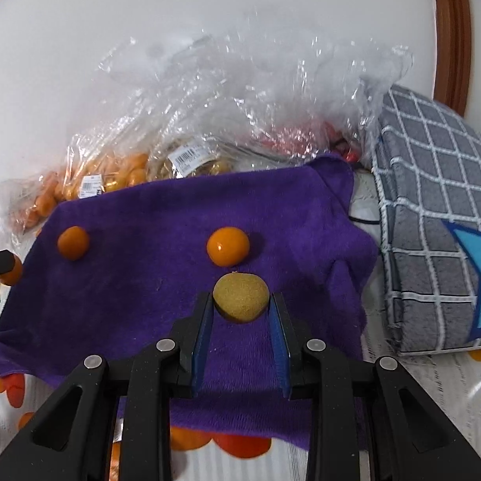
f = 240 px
width across the small orange fruit near x=228, y=244: 34 mm
closest between the small orange fruit near x=228, y=244 and the small round tan-yellow fruit near x=241, y=295: the small round tan-yellow fruit
viewer distance to the grey checked cloth near x=435, y=171: 184 mm
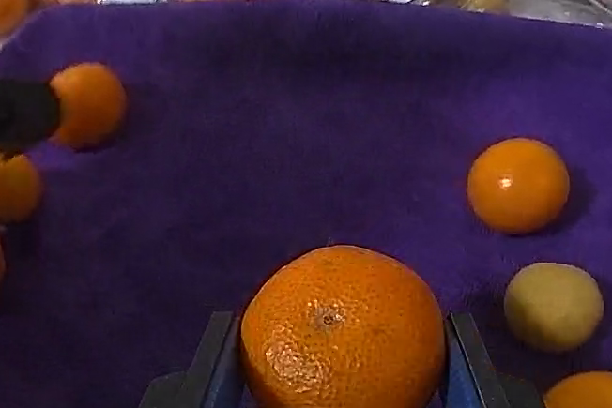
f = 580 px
closest between the pale yellow fruit near x=552, y=302 and the purple towel near x=285, y=128: the pale yellow fruit
viewer distance to the large orange near x=343, y=336: 105 mm
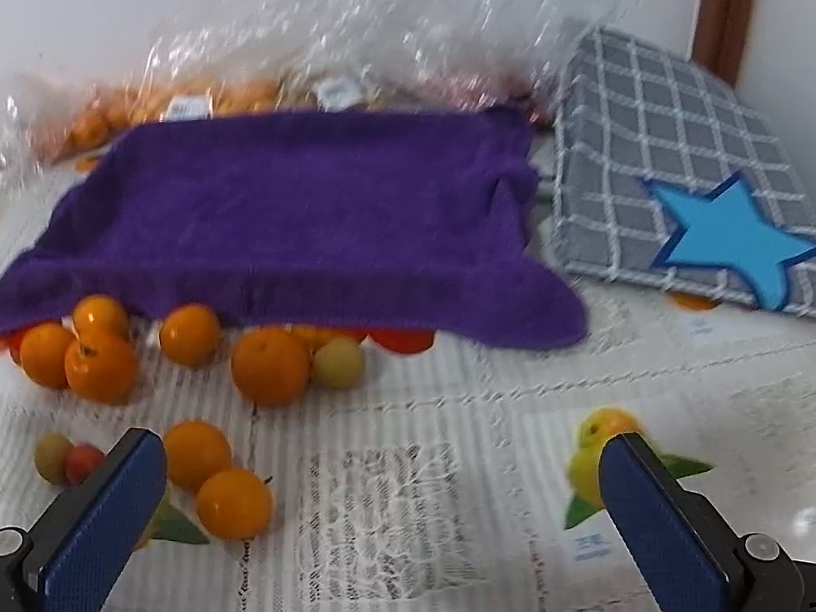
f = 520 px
closest between the blue star near x=722, y=226 and the smooth orange citrus near x=268, y=361: the smooth orange citrus
viewer distance to the grey checked cushion near x=638, y=112: 407 mm
